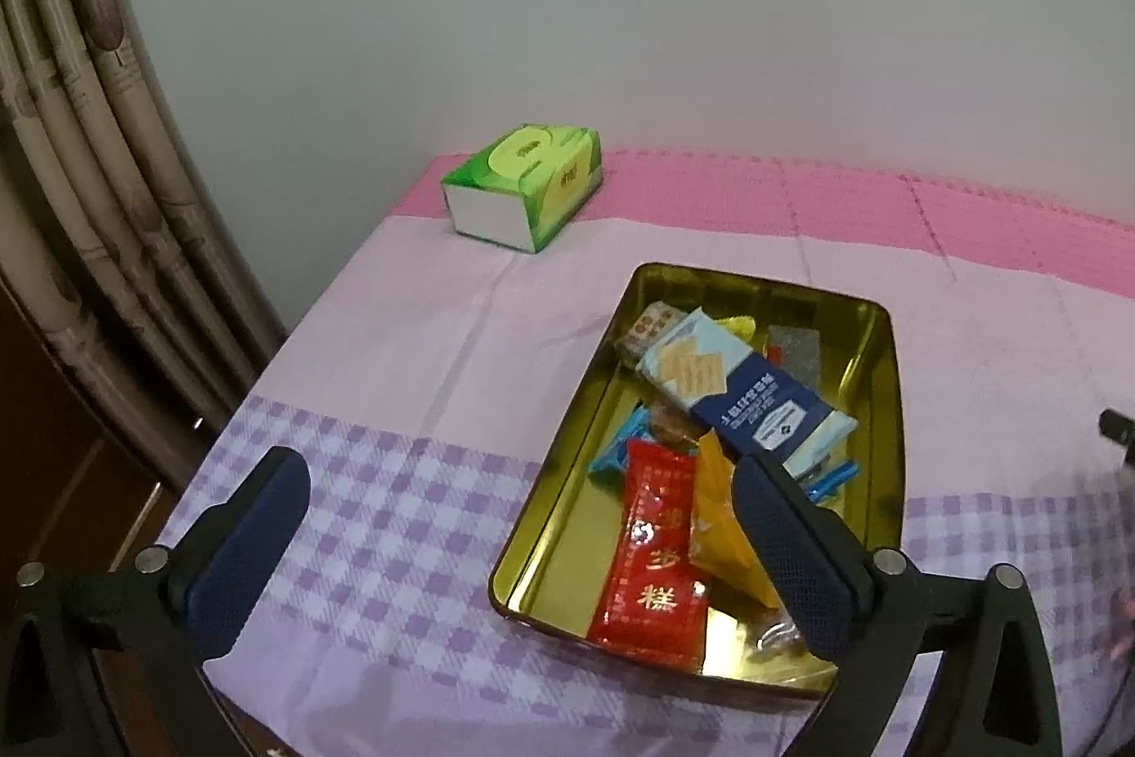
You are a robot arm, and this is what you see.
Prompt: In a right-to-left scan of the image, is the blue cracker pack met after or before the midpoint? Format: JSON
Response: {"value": "before"}

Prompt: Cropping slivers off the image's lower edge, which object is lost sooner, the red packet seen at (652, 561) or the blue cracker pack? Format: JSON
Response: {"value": "the red packet"}

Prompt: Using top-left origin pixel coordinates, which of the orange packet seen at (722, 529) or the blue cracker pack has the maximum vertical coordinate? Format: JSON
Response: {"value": "the orange packet"}

